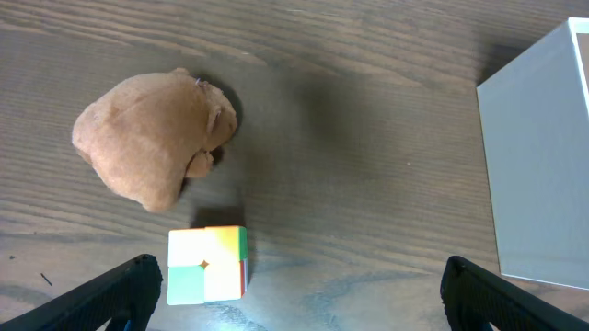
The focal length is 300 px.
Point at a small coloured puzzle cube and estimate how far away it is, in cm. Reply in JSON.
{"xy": [207, 249], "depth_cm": 20.6}
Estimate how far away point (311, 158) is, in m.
0.279
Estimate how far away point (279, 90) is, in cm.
29.2
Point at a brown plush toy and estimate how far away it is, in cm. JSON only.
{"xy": [150, 130], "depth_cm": 19.2}
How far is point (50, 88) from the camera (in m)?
0.278
